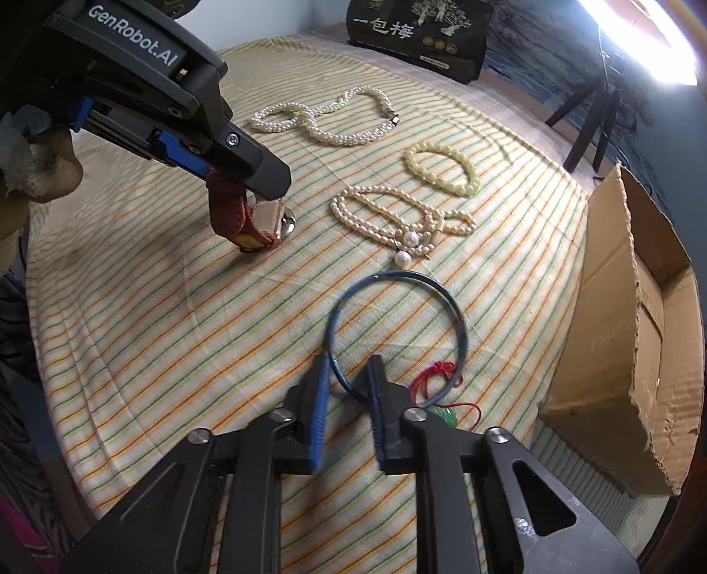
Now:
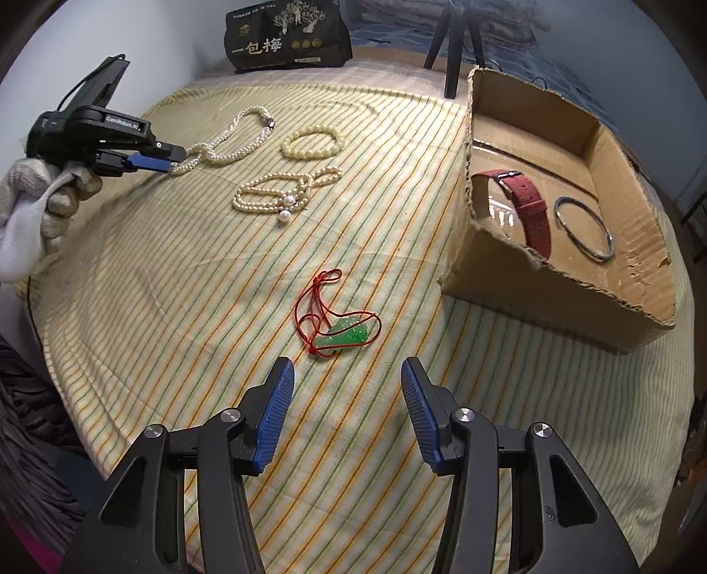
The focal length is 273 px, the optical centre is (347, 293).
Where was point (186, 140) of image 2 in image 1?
[280, 92]
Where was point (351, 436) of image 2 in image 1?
[403, 544]
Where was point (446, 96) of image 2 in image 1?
[567, 168]
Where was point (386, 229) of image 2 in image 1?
[509, 326]
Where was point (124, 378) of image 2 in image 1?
[121, 383]
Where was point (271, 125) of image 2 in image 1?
[394, 119]
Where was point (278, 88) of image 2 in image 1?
[400, 78]
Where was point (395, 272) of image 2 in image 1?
[505, 383]
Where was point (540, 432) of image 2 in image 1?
on the gripper
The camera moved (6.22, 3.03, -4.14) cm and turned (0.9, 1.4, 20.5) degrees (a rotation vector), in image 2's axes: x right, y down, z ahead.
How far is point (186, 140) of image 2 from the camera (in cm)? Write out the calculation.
Match in image 1: (280, 92)
Lens distortion: too large to triangulate
Depth by eye ~ 26.0 cm
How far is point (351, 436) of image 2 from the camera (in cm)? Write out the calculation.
Match in image 1: (403, 544)
Lens distortion: too large to triangulate
Depth by eye ~ 12.5 cm
